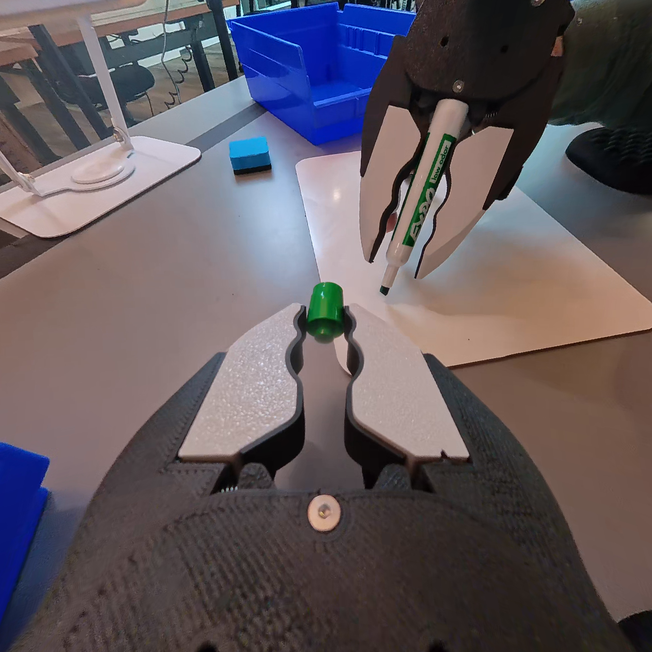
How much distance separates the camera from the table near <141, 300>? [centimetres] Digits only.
23.1

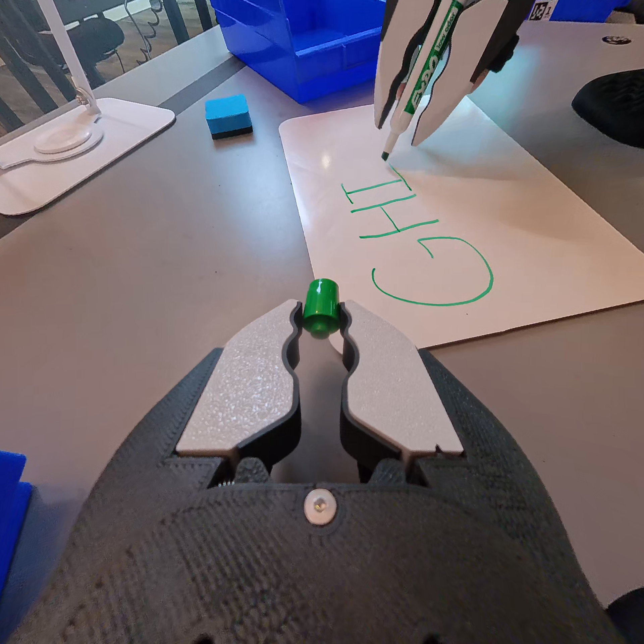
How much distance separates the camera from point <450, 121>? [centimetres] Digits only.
30.2

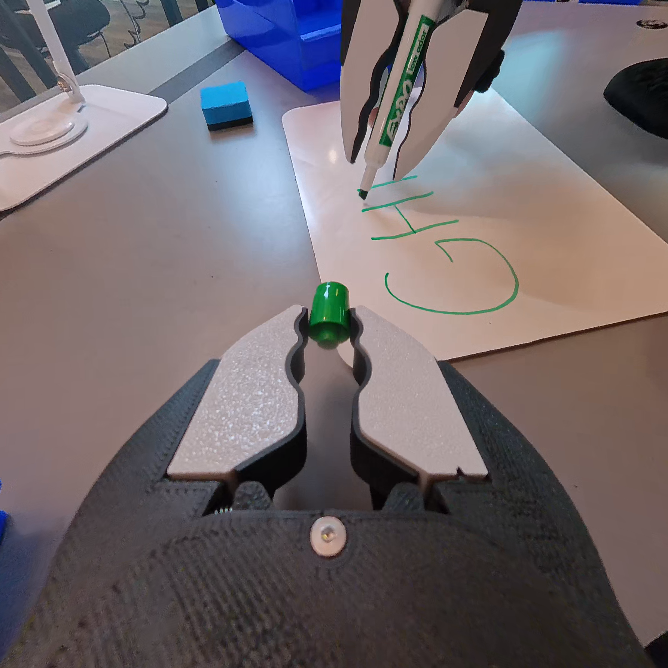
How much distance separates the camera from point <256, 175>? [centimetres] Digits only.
27.1

